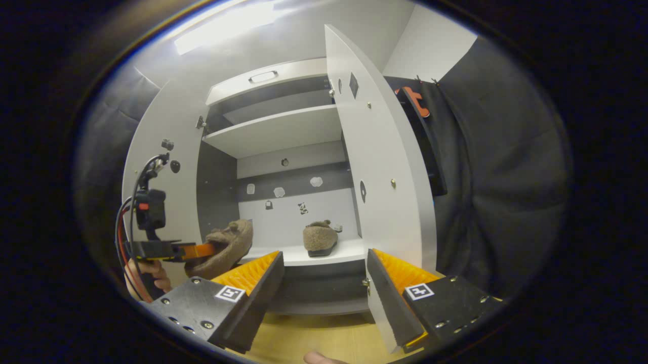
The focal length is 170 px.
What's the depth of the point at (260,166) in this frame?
26.6 inches
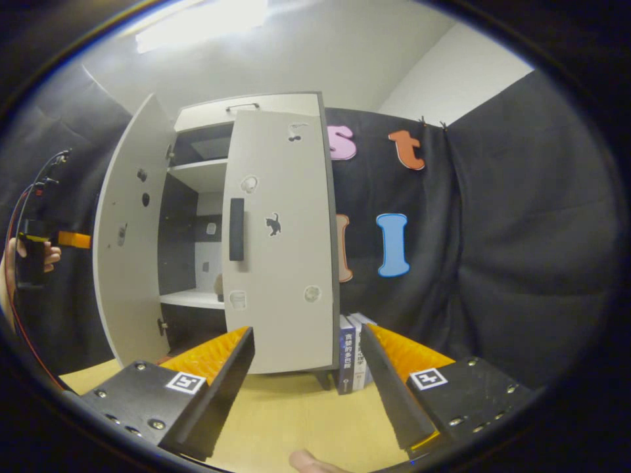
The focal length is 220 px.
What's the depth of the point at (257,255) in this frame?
17.2 inches
